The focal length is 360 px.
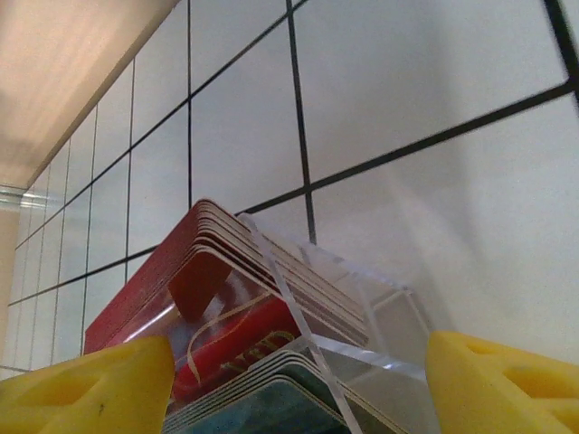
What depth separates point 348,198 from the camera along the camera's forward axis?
0.147 metres

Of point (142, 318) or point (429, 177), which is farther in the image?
point (429, 177)

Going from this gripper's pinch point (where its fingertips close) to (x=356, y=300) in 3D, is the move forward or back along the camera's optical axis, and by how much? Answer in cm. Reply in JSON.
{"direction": "forward", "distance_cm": 4.5}

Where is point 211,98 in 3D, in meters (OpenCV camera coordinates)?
(-0.051, -0.080, 0.233)

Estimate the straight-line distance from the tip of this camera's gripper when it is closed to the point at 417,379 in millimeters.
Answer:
51

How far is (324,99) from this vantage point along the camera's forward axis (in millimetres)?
163

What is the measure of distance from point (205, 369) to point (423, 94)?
0.382 ft

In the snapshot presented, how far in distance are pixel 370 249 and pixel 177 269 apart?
0.078m

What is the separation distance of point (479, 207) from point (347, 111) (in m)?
0.069

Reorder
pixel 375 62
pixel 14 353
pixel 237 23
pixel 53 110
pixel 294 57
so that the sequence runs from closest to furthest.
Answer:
pixel 375 62
pixel 294 57
pixel 237 23
pixel 53 110
pixel 14 353

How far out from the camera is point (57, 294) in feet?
1.392

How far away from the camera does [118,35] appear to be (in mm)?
364

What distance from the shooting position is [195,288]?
0.280 feet

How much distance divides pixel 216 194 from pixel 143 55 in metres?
0.199

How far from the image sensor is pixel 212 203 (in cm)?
8.8

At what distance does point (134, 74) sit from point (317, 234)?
284 millimetres

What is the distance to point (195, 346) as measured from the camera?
92 mm

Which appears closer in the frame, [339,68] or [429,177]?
[429,177]

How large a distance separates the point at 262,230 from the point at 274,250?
0.086 m

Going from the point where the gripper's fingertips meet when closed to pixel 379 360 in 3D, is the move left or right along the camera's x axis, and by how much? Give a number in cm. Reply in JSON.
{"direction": "right", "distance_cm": 3.0}

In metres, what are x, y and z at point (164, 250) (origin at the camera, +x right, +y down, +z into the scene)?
(-0.033, 0.008, 0.095)

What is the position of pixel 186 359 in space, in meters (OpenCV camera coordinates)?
(-0.027, 0.037, 0.094)

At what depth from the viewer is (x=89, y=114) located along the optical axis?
429mm

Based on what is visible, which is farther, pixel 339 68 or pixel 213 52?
pixel 213 52

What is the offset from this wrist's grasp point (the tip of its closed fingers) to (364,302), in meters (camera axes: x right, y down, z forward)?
(0.026, -0.003, 0.042)

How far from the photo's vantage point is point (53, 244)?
0.464m

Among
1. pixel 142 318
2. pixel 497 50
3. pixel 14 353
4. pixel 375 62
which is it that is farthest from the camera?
pixel 14 353
